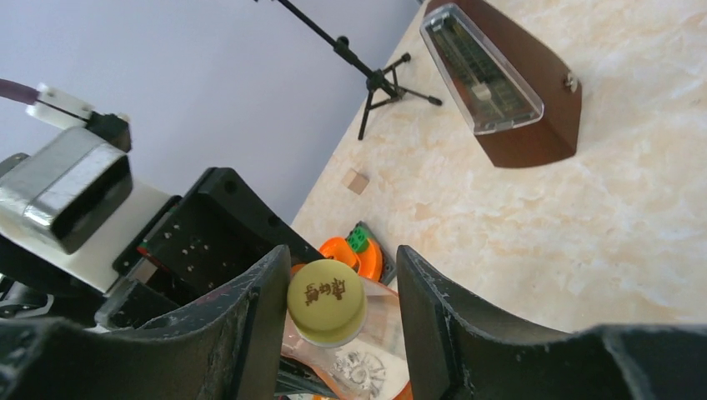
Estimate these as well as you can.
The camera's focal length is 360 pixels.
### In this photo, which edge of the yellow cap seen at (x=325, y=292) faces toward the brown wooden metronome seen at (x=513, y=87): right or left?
right

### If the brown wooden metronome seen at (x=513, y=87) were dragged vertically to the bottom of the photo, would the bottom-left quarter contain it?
no

